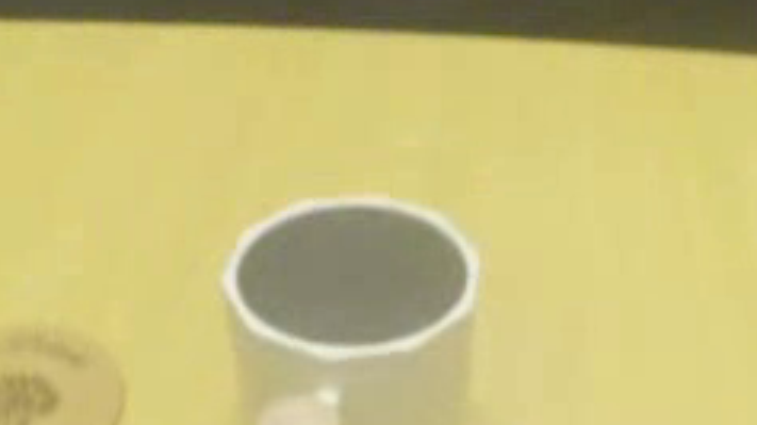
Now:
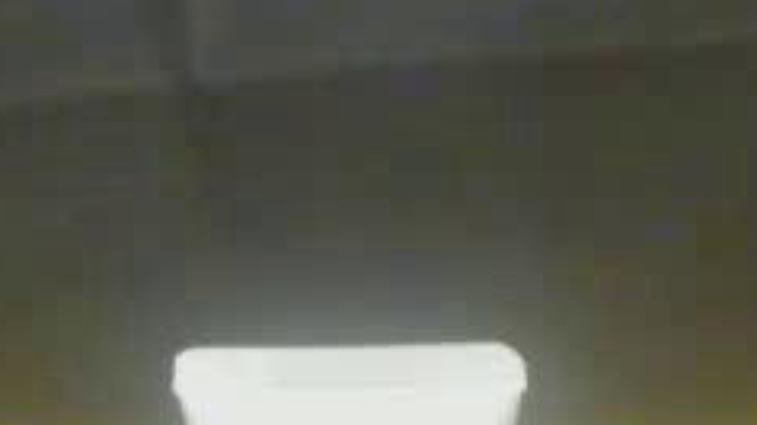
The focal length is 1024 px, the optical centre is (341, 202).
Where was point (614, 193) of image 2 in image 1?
out of view
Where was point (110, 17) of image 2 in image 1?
out of view
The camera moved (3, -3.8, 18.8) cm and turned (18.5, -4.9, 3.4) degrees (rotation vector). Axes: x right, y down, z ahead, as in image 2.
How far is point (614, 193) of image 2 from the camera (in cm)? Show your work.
Same point in image 1: out of view, so can't triangulate
Estimated depth ≈ 46.4 cm
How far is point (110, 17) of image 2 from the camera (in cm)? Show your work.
Same point in image 1: out of view, so can't triangulate
Estimated depth ≈ 52.0 cm
